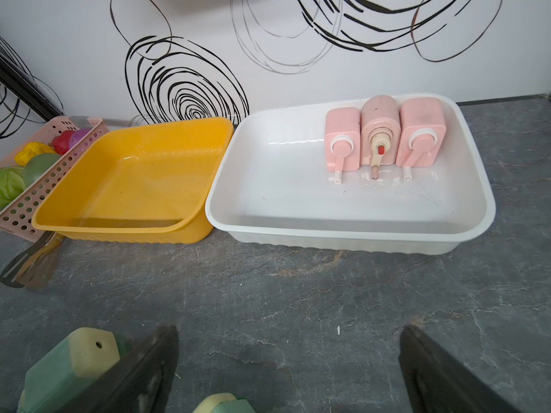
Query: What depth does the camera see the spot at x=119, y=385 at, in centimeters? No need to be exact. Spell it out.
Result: Seven centimetres.
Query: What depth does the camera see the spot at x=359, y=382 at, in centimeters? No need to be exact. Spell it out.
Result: Twenty-four centimetres.
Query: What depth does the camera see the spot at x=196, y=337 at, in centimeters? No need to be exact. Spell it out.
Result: Thirty-one centimetres.
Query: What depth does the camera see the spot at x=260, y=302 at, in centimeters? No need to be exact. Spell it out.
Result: Thirty-one centimetres.
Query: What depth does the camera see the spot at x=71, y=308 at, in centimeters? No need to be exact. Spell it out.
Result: Thirty-nine centimetres.
